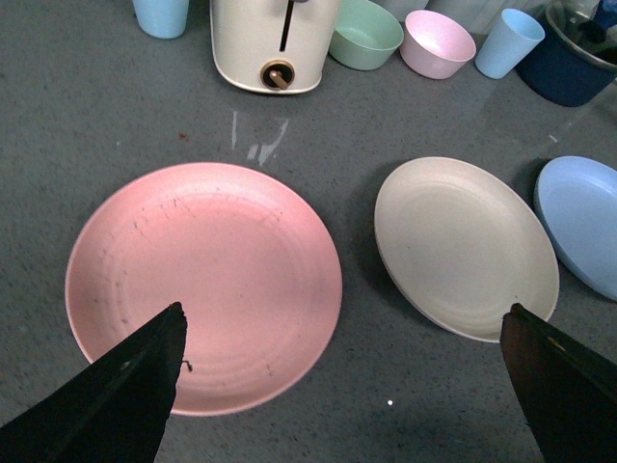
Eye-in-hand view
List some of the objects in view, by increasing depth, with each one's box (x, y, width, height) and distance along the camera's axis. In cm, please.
pink plate: [66, 163, 276, 253]; 35.8 cm
beige plate: [375, 157, 184, 185]; 43.0 cm
light blue plate: [535, 156, 82, 145]; 52.9 cm
light blue cup: [475, 9, 70, 70]; 56.5 cm
green bowl: [329, 0, 75, 70]; 59.5 cm
dark blue pot: [517, 6, 100, 101]; 61.3 cm
pink bowl: [400, 11, 76, 68]; 62.0 cm

